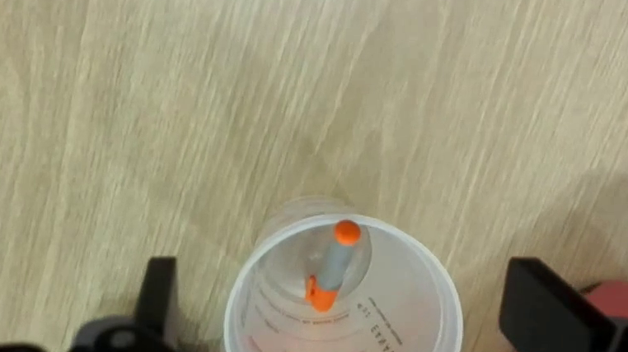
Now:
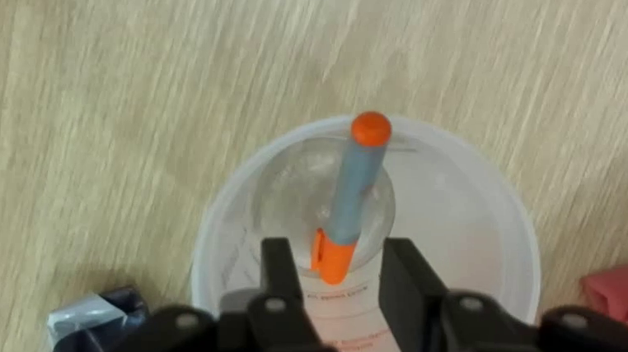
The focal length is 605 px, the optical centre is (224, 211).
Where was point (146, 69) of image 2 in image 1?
[175, 143]
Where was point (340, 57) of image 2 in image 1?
[328, 136]
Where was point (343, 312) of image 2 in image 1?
[329, 335]
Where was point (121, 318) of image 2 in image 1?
hidden
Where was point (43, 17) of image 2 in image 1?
[94, 103]
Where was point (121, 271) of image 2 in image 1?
hidden
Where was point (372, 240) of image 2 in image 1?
[351, 279]
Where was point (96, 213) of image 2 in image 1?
[135, 254]
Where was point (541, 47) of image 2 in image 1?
[484, 128]
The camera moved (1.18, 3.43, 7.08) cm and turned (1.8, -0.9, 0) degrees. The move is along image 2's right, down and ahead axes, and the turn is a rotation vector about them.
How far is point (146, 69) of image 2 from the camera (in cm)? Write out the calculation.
Same point in image 1: (175, 143)
Lens distortion: small
With the camera's turn undone = (175, 143) rotated by (-1.8, 0.9, 0) degrees = (185, 162)
Disparity in y = 162 - 69 = 93 px
Pixels from centre = 162 - 211 = -49 px
Depth = (focal length * move down - pixels from centre * move ahead) / disparity = (605 * 3.43 - (-49) * 7.08) / 93 = (2075.15 - (-346.92)) / 93 = 2422.07 / 93 = 26.0 cm
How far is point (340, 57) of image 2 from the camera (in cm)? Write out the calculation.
Same point in image 1: (328, 136)
Lens distortion: small
With the camera's turn undone = (328, 136) rotated by (-1.8, 0.9, 0) degrees = (337, 155)
Disparity in y = 155 - 57 = 98 px
Pixels from centre = 155 - 211 = -56 px
Depth = (focal length * move down - pixels from centre * move ahead) / disparity = (605 * 3.43 - (-56) * 7.08) / 98 = (2075.15 - (-396.48)) / 98 = 2471.63 / 98 = 25.2 cm
